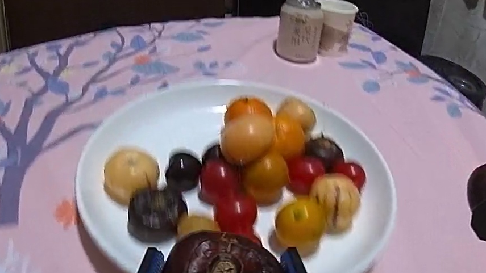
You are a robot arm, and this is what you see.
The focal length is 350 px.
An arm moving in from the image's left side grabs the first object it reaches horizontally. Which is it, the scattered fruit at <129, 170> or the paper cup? the scattered fruit
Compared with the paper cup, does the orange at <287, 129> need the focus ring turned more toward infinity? no
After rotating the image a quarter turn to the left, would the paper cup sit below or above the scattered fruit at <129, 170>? above
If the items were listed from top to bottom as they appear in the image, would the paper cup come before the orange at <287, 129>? yes
